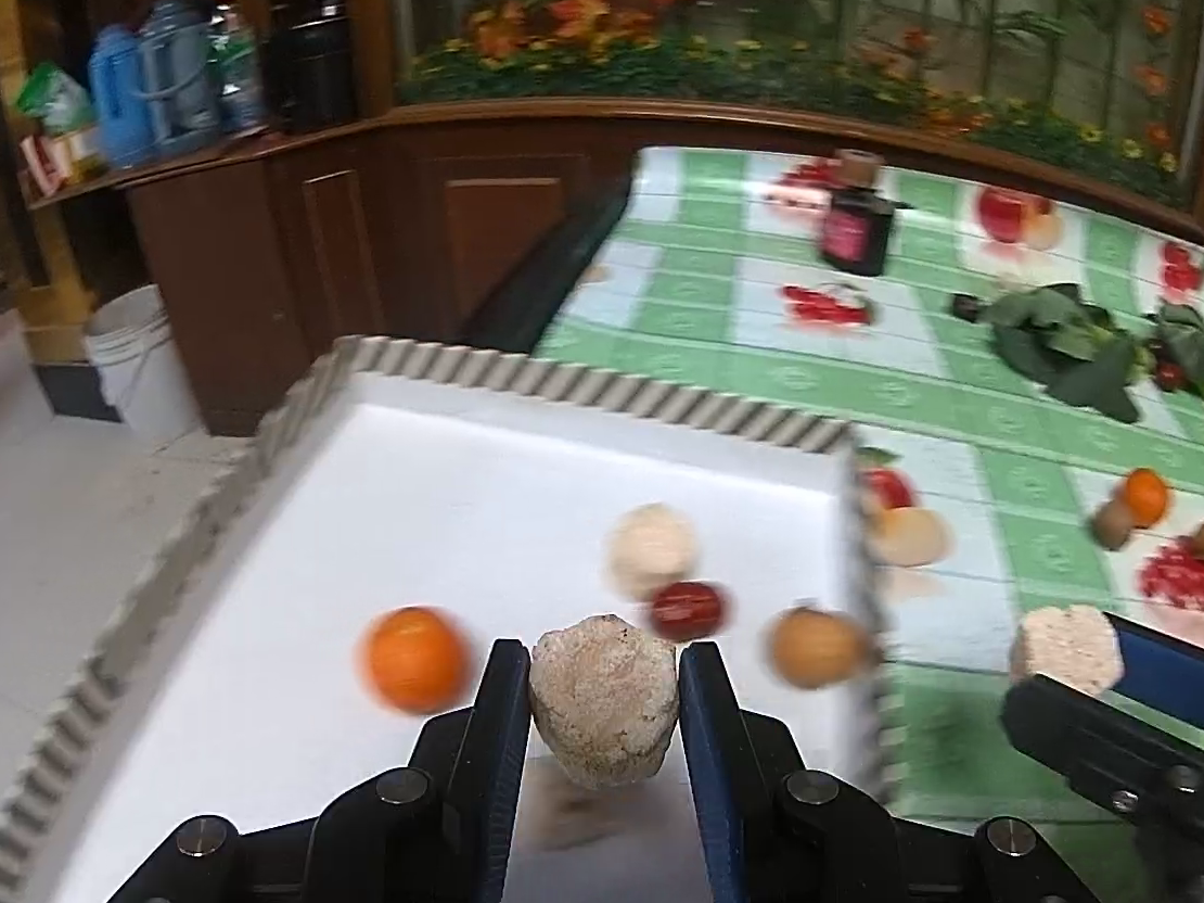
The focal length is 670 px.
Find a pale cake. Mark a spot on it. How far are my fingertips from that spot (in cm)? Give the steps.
Where the fingertips would meet: pixel (601, 679), depth ≈ 13.1 cm
Pale cake: pixel (651, 550), depth ≈ 22.2 cm
Forward = object depth - fingertip depth = 22.2 - 13.1 = 9.1 cm
Right of the fingertips ≈ 1.6 cm
Down from the fingertips ≈ -2.0 cm
Total distance = sqrt(forward^2 + right^2 + down^2) = sqrt(9.1^2 + 1.6^2 + (-2.0)^2) = 9.5 cm
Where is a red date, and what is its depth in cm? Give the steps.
Location: (689, 610)
Opposite edges: (649, 621), (729, 599)
Size in pixels = sqrt((729 - 649)^2 + (621 - 599)^2) = 83 px
Actual size ≈ 2.8 cm
Depth = focal length * actual size / size in pixels = 670 * 2.8 / 83 = 22.6 cm
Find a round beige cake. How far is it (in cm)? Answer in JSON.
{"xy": [605, 713], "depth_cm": 10.9}
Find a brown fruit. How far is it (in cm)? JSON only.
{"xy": [817, 648], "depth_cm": 19.4}
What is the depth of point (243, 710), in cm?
18.1
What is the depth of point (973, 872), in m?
0.062
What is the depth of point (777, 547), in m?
0.249
